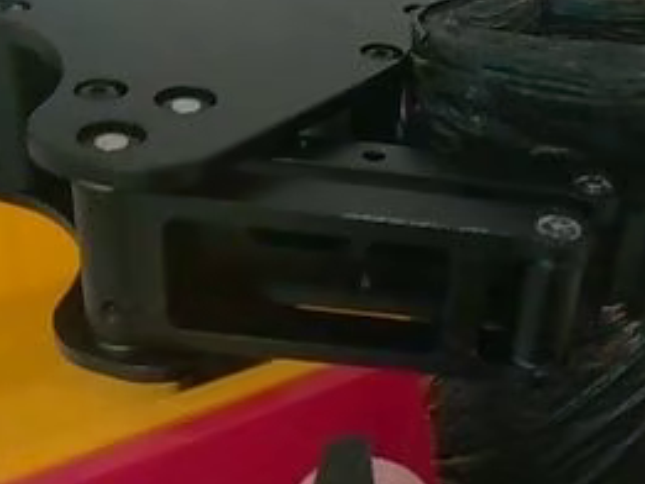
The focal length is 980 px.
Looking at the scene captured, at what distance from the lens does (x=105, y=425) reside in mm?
366

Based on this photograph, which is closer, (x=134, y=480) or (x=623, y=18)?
(x=623, y=18)

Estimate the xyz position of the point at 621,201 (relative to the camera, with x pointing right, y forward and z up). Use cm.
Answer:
(3.1, 9.7, 0.4)

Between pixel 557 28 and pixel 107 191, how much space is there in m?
0.058

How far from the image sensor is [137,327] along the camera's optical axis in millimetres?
101

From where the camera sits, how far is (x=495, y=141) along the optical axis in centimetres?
10.1

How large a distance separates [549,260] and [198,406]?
298 millimetres

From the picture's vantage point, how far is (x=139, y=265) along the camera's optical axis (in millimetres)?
97

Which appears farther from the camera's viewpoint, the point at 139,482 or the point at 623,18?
the point at 139,482

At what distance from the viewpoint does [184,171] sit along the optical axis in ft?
0.304

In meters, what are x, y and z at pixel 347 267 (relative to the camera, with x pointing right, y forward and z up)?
(0.003, 0.099, -0.003)

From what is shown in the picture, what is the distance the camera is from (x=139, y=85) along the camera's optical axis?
10.4 cm

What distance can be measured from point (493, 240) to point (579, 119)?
0.052ft

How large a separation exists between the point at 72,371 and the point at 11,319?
0.048 m

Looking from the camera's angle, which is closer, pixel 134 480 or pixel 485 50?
pixel 485 50

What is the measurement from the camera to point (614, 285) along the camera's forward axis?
0.331 ft

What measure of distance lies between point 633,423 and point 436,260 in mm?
34

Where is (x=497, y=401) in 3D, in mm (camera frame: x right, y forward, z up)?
(21, 116, -19)

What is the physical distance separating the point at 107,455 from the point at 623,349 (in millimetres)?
280

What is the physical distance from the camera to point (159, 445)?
1.186 ft

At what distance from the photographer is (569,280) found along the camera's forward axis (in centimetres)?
9.2
